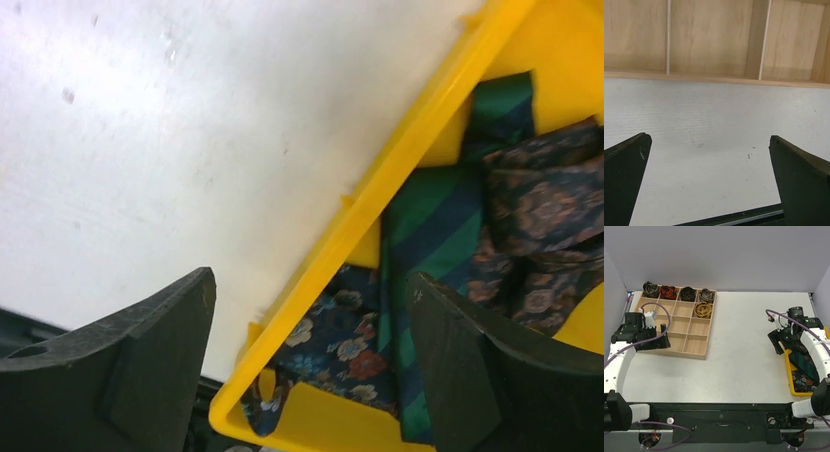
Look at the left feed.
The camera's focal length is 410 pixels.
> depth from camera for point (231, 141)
about 259 millimeters
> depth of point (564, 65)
about 244 millimeters
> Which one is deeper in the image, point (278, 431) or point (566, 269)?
point (278, 431)
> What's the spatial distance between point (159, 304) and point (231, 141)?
about 170 millimeters
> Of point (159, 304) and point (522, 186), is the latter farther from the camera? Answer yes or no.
yes
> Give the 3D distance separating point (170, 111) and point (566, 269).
about 271 millimeters
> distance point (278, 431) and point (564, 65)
about 314 millimeters
